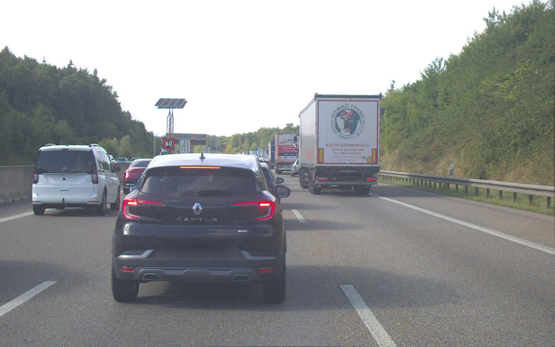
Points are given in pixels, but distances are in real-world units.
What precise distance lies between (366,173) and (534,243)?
2314cm

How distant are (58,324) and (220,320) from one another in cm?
148

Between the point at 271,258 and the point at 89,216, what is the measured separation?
1596cm

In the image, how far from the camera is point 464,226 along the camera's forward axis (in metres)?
22.4

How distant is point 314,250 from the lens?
649 inches

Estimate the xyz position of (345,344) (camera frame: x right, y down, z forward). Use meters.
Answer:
(0.57, 1.42, 8.13)

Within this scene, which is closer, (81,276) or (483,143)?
(81,276)

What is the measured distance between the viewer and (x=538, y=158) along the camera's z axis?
46.3 m

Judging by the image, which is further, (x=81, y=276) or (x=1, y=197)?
(x=1, y=197)

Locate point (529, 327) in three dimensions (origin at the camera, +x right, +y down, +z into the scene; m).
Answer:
(2.34, 1.43, 9.10)

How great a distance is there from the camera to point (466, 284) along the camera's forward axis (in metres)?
12.3

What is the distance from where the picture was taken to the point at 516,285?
476 inches

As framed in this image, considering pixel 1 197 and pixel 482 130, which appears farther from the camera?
pixel 482 130

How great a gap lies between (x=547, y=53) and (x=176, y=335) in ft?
225

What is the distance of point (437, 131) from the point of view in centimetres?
7688

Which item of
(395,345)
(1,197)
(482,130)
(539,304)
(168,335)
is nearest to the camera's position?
(395,345)

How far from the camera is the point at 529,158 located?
46222 millimetres

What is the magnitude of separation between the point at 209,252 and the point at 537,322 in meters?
3.17

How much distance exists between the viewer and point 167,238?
9394 millimetres

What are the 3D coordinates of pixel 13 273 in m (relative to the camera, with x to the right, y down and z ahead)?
(-3.40, 1.34, 12.85)

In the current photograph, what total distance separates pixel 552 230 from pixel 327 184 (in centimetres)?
2028

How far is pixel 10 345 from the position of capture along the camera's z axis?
8.07 metres

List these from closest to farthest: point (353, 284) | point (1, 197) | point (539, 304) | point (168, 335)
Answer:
point (168, 335), point (539, 304), point (353, 284), point (1, 197)
